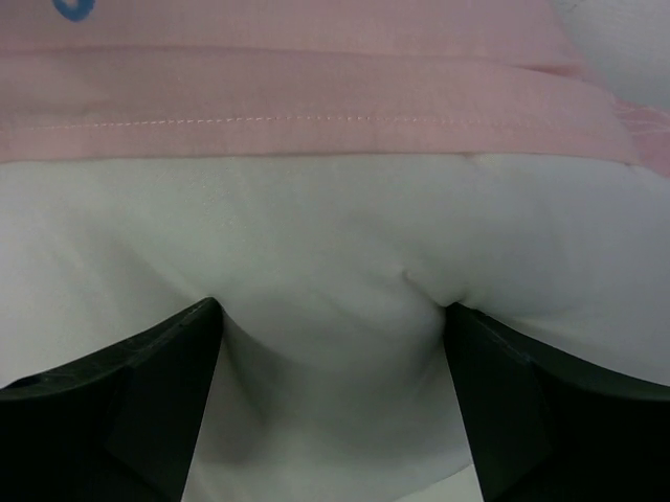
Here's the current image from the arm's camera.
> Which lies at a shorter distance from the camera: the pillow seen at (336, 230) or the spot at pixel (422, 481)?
Closer: the pillow seen at (336, 230)
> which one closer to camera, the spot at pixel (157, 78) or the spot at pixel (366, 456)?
The closer one is the spot at pixel (157, 78).
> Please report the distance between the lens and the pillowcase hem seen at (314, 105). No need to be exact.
Somewhere near 12 cm.
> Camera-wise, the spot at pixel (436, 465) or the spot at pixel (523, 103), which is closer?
The spot at pixel (523, 103) is nearer the lens.
